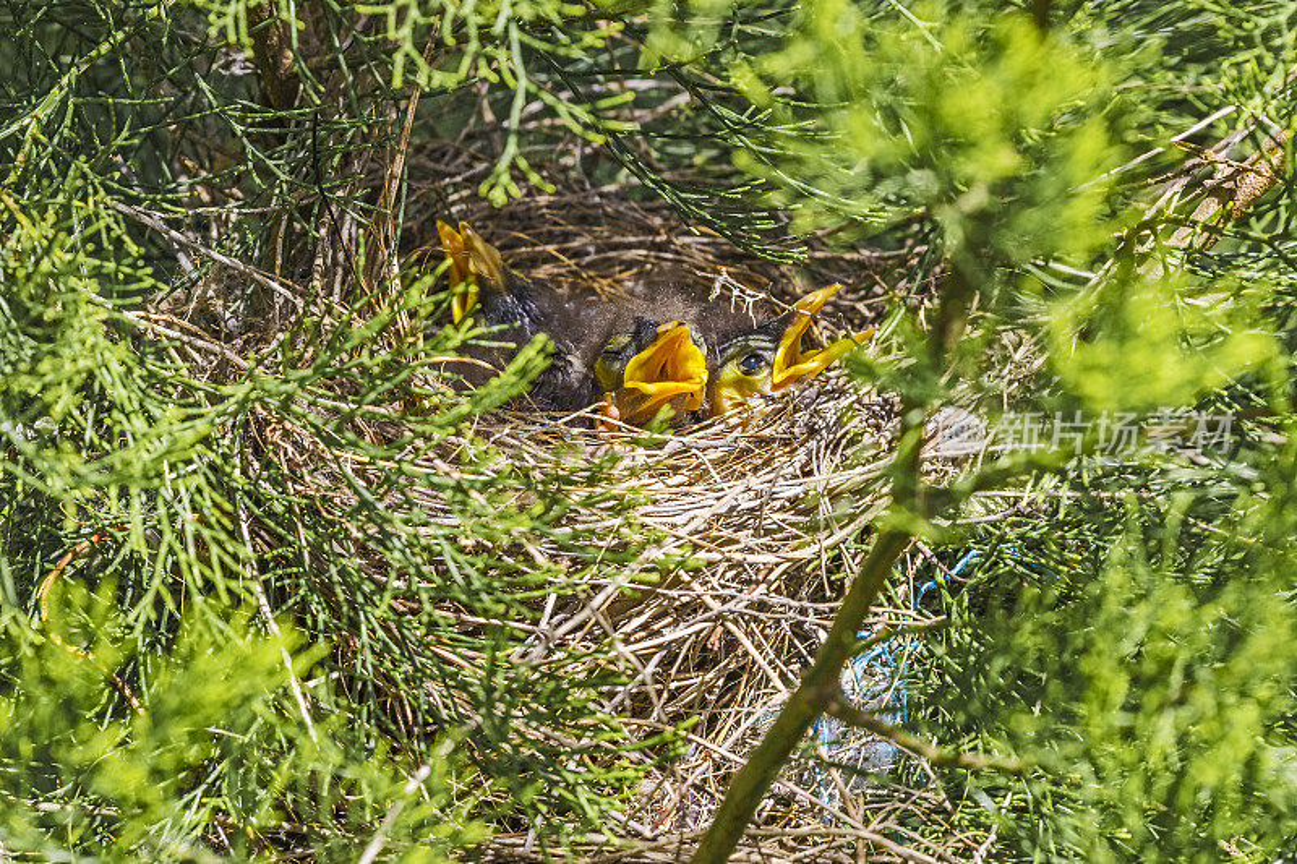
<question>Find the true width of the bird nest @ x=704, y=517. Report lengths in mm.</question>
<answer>150</answer>
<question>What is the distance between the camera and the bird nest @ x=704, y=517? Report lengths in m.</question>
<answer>0.294</answer>
